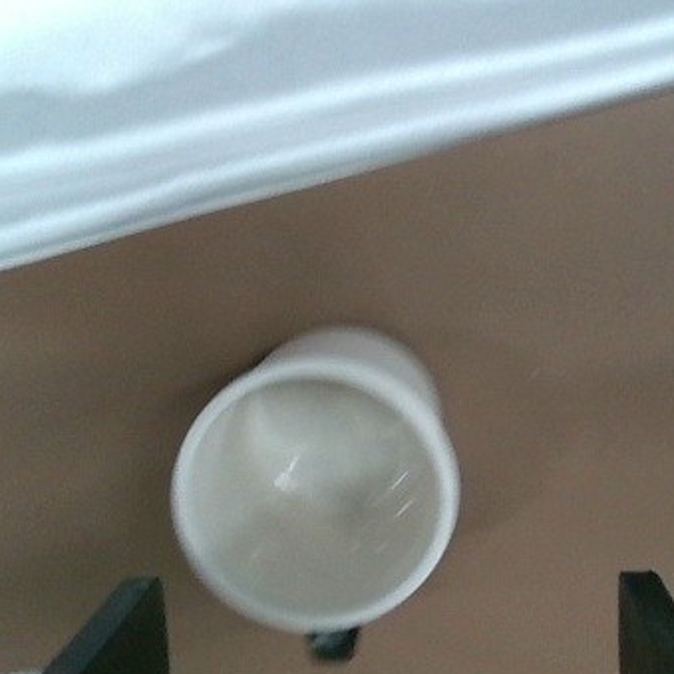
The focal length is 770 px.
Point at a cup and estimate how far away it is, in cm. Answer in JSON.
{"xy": [315, 480], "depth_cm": 33.1}
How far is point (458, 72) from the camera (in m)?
0.308
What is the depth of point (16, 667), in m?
0.343
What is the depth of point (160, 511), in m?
0.337
